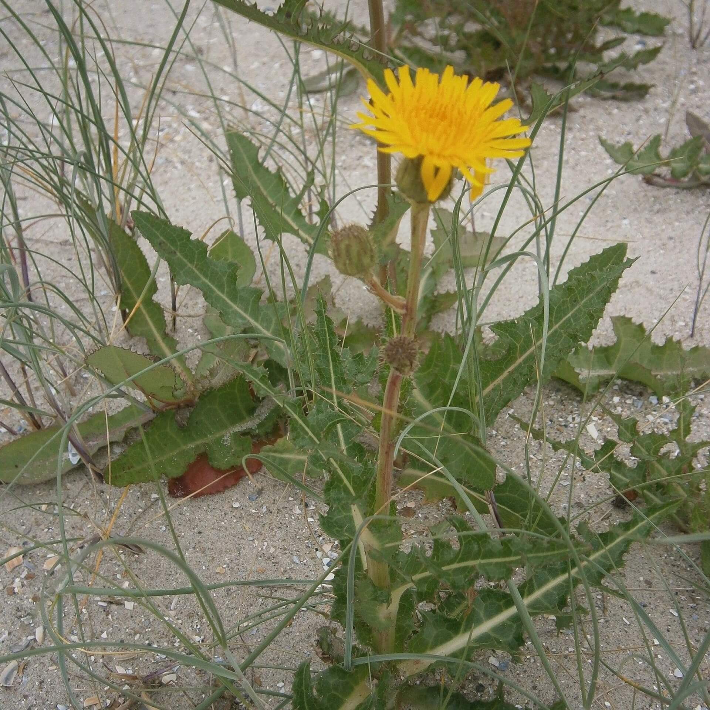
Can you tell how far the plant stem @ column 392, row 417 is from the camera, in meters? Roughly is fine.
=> The range from the camera to the plant stem @ column 392, row 417 is 0.33 meters.
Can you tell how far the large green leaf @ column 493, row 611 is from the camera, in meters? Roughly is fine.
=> The range from the camera to the large green leaf @ column 493, row 611 is 0.36 meters.
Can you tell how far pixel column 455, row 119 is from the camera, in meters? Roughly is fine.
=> The range from the camera to pixel column 455, row 119 is 0.30 meters.
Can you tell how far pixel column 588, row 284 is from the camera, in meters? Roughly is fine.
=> The range from the camera to pixel column 588, row 284 is 0.42 meters.
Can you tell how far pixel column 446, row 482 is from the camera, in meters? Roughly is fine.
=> The range from the camera to pixel column 446, row 482 is 0.41 meters.
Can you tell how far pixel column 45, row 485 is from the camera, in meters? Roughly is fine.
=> The range from the camera to pixel column 45, row 485 is 0.46 meters.
